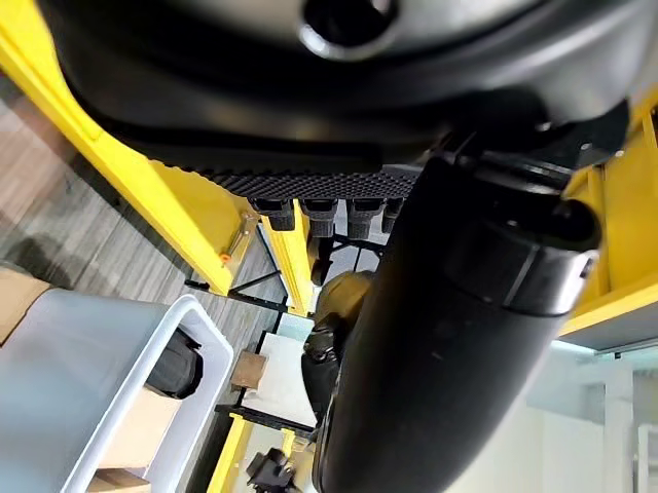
(1) Taking depth into account, what's the distance between the spot at pixel (x=110, y=204) and the spot at pixel (x=150, y=324) in cm?
Solution: 55 centimeters
(2) Distance of the spot at pixel (x=356, y=368) from the lens in cm?
Solution: 7 centimeters
(3) How far back from the lens is the spot at pixel (x=110, y=204) in cm?
Solution: 92 centimeters
(4) Could you check which is nearer to the camera, the spot at pixel (x=13, y=404) or the spot at pixel (x=151, y=258)?
Solution: the spot at pixel (x=13, y=404)
